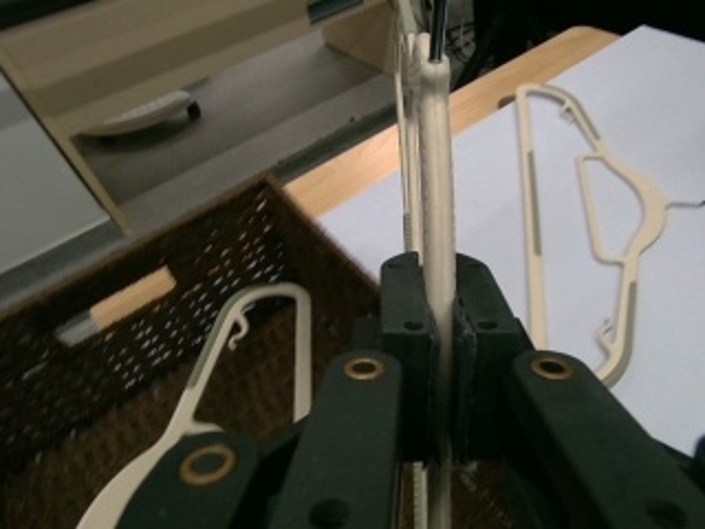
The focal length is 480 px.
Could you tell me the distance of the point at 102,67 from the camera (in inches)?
49.45

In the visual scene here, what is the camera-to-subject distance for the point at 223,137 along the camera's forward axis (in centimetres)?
176.8

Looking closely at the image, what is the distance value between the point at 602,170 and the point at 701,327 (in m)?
0.195

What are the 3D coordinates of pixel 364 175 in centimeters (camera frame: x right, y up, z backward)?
(1.5, 10.4, -55.9)

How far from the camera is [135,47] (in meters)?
1.274

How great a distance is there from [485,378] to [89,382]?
1.148 feet

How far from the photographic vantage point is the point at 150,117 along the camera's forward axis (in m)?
1.781

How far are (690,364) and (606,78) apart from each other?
41.1 centimetres

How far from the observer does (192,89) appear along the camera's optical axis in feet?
6.731

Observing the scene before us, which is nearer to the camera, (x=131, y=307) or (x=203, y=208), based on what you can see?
(x=203, y=208)

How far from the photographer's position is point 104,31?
47.88 inches

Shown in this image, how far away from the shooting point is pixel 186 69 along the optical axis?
1382 mm

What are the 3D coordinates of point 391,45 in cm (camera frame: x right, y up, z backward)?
(14.8, 82.6, -178.9)

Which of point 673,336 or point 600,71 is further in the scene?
point 600,71

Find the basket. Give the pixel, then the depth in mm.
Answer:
(47,364), 325 mm

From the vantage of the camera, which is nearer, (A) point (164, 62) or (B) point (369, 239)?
(B) point (369, 239)

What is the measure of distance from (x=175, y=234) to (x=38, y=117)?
3.813 feet

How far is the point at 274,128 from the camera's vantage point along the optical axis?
1.759 metres
